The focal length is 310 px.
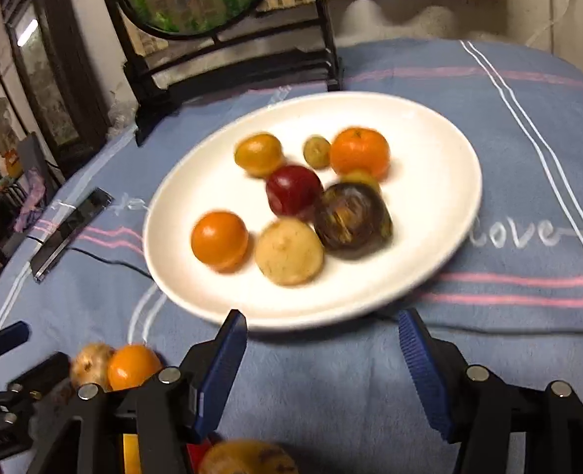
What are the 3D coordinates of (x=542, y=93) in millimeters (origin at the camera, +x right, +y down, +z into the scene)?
(296, -176, 241)

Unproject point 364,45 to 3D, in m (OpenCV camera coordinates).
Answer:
(0.130, -0.368, 0.489)

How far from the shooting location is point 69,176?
1.56 meters

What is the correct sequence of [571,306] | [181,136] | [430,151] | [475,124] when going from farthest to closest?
[181,136] > [475,124] > [430,151] > [571,306]

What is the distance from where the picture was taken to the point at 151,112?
0.49m

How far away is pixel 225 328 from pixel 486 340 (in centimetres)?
12.6

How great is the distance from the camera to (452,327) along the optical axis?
0.14 meters

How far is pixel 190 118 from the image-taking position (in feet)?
1.45

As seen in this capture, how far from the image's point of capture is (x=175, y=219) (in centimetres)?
24.3

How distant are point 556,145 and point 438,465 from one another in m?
0.27

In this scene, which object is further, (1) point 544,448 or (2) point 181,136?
(2) point 181,136

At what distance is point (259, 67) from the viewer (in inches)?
16.50

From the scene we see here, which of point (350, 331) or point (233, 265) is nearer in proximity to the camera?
point (350, 331)

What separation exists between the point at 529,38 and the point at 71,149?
7.189 ft

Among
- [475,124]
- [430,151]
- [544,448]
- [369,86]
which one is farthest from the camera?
[369,86]

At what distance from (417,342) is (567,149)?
0.25 metres

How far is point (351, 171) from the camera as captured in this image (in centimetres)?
20.8

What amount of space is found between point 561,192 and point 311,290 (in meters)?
0.20

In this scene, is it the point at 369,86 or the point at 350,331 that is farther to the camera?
the point at 369,86

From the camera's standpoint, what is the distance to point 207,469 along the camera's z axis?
10.1 cm

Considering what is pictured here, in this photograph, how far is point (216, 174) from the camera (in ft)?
0.94

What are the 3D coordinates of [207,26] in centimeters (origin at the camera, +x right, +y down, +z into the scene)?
(-13.8, -32.0, 37.6)

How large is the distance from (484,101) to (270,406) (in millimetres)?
345
